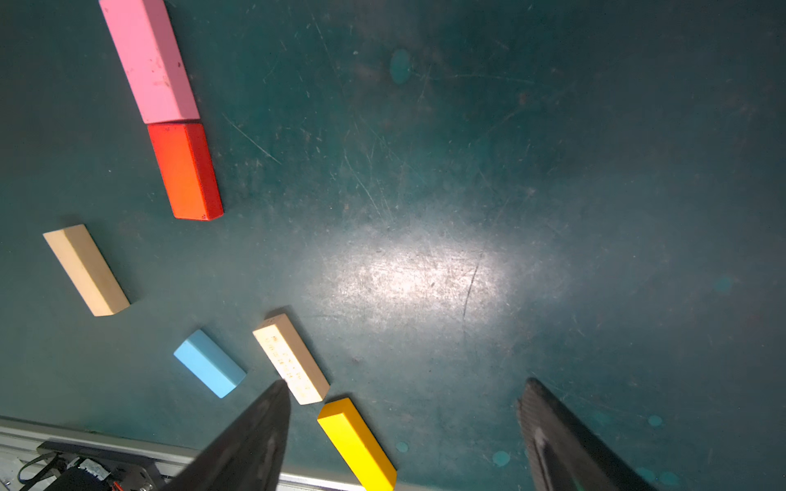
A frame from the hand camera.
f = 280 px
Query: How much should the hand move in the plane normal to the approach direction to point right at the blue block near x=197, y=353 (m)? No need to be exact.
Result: 0.18 metres left, 0.10 metres down
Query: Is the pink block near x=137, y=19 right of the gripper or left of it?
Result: left
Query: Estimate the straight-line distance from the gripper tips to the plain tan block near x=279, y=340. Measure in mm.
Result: 155 millimetres
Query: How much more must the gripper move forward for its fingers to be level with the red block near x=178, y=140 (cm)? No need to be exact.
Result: 12 centimetres
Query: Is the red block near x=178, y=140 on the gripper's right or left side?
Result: left
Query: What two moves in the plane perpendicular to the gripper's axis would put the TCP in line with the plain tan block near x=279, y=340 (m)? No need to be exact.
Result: 0.09 metres left, 0.07 metres down
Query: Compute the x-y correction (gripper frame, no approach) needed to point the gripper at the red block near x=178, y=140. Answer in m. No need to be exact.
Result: 0.14 metres left, 0.06 metres up
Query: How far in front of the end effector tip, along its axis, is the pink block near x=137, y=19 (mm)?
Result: 125 millimetres
